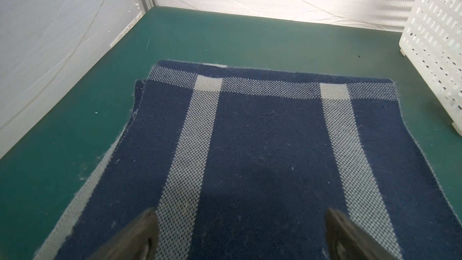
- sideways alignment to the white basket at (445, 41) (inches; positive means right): 10.0
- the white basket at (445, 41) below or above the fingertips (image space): above
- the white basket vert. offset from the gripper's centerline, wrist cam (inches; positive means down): -3.0
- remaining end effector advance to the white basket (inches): 6.8
